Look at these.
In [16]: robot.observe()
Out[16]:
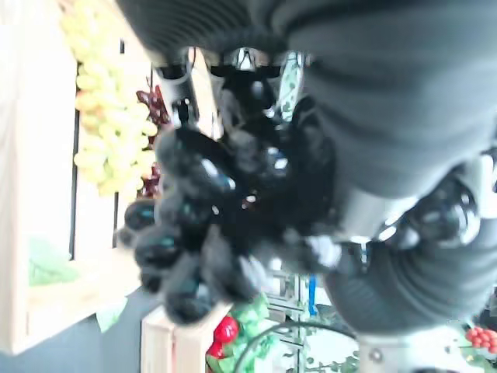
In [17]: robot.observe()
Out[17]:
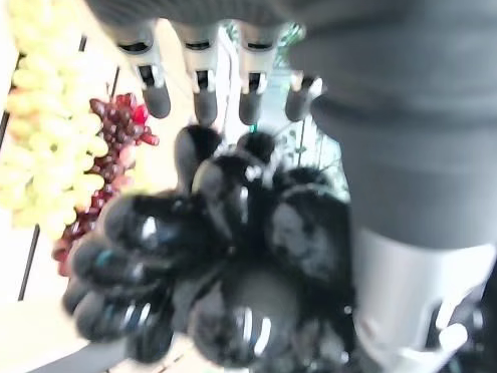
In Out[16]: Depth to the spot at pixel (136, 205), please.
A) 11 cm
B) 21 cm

A

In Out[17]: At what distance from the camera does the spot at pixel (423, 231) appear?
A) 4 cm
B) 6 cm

B

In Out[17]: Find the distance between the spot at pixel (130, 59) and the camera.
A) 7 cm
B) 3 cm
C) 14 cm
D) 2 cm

C

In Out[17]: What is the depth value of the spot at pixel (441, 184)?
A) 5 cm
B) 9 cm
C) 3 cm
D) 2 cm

A

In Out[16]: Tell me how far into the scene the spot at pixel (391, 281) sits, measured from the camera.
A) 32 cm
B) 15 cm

B

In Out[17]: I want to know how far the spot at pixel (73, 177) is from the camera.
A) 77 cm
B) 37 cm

B

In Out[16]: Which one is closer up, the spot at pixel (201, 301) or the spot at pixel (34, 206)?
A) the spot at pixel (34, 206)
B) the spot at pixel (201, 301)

B

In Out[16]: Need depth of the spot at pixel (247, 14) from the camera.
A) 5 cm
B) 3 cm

A

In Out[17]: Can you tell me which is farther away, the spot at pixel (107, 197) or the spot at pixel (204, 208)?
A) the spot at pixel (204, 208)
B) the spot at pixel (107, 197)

B

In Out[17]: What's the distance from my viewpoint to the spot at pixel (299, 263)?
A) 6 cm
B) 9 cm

B

